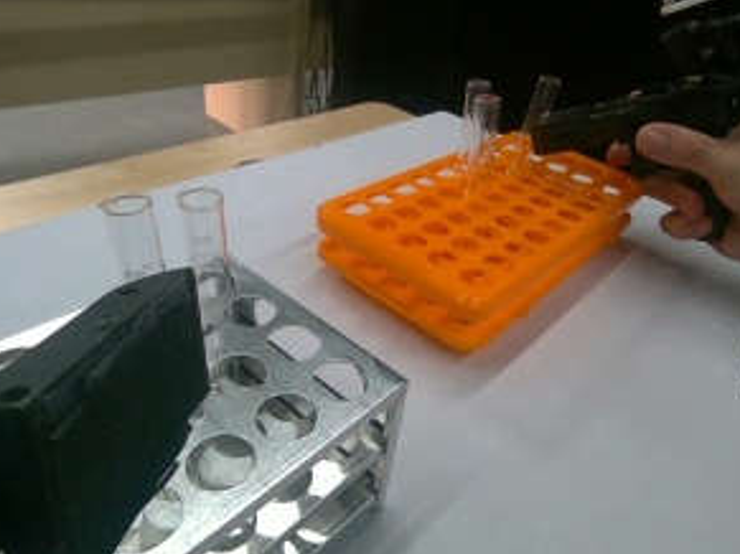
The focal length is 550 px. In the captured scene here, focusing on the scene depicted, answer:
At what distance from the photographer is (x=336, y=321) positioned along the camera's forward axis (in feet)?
1.06

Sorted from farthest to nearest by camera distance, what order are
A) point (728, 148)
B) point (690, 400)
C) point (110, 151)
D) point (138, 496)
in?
point (110, 151) > point (728, 148) > point (690, 400) > point (138, 496)

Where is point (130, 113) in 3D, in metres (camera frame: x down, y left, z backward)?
(-0.650, 0.940, -2.265)

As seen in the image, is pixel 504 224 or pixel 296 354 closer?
pixel 296 354

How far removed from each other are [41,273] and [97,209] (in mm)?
76

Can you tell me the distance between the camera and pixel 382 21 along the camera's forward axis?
4.599 ft

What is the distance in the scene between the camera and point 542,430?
0.27m

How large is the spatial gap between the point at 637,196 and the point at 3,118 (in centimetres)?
233.6

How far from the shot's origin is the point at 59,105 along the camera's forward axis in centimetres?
223.9

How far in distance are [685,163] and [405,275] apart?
0.662 ft

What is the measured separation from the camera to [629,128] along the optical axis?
1.129 ft

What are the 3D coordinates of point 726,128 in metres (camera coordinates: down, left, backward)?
(-0.093, -0.221, -0.324)

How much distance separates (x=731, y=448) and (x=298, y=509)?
22.7 cm

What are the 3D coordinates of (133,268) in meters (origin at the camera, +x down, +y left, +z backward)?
(-0.003, 0.079, -0.192)

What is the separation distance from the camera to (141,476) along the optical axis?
7.6 cm

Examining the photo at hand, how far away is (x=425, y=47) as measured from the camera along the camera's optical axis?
55.23 inches

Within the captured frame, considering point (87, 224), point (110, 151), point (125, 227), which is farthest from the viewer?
point (110, 151)

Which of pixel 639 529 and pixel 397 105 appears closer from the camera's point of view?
pixel 639 529

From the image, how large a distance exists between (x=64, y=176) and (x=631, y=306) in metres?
0.45

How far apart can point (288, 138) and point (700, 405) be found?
444 millimetres

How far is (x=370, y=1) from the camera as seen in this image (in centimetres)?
137.6

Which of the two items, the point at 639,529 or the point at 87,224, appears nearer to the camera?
the point at 639,529

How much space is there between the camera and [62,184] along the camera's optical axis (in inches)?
17.94
